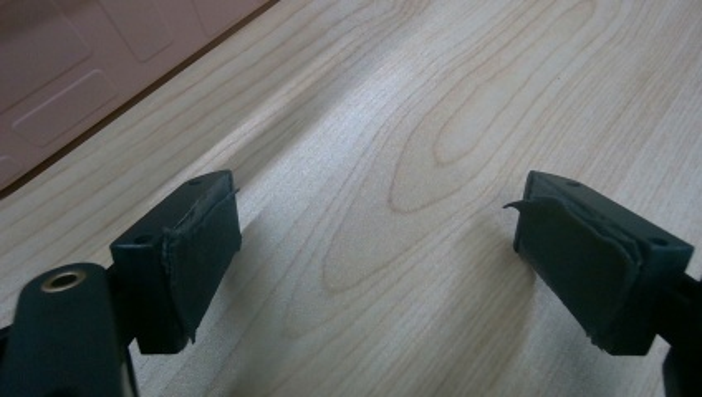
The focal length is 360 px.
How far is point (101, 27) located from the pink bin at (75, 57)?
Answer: Approx. 0.011m.
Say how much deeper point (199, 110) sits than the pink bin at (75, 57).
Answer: Approx. 0.025m.
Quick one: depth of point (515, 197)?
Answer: Approx. 0.111m.
